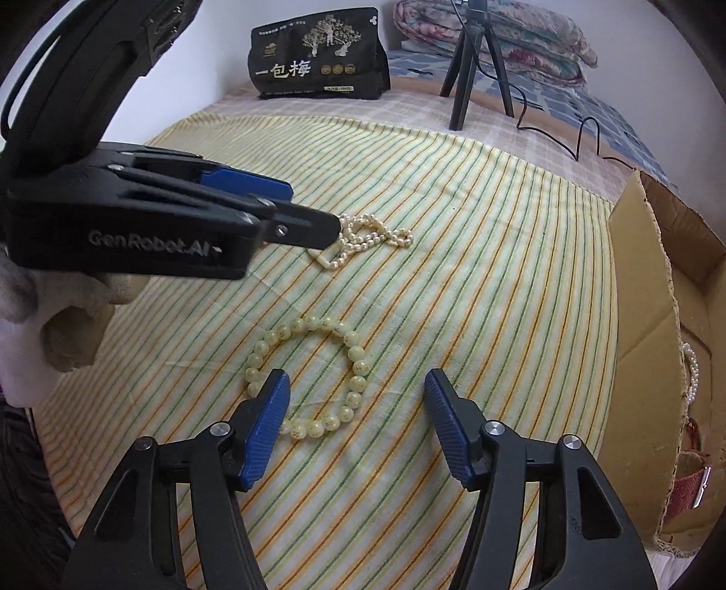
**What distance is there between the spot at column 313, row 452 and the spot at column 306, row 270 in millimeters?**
I'd say 98 millimeters.

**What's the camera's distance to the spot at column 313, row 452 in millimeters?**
The camera is 109 millimeters from the spot at column 313, row 452.

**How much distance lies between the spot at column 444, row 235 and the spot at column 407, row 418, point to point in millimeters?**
The distance is about 111 millimeters.

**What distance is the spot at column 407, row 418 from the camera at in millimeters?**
Roughly 113 millimeters from the viewpoint.

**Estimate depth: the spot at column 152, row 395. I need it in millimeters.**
Depth: 125 millimeters.

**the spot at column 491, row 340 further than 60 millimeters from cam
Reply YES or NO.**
YES.

